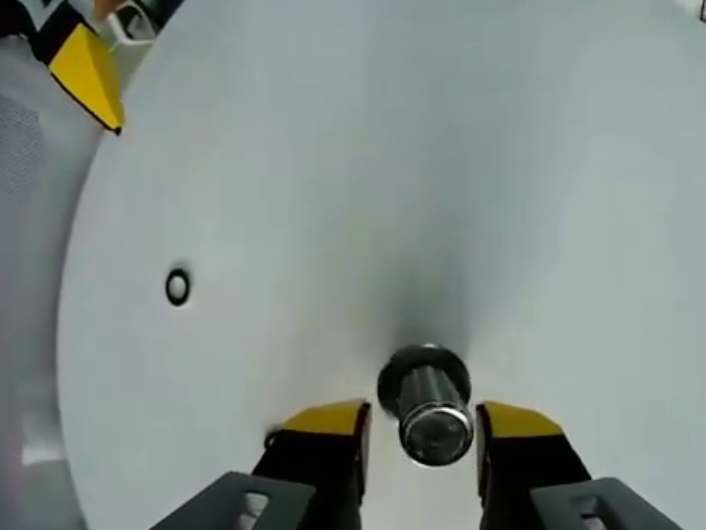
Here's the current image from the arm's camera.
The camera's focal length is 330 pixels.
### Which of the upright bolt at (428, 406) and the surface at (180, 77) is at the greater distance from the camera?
The surface at (180, 77) sits farther back.

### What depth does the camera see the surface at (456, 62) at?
About 15.3 cm from the camera.

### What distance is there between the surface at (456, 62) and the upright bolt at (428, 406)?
About 17.0 cm, straight-line.

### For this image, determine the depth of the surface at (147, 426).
It's about 15.7 cm away.

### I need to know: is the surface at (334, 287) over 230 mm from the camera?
no

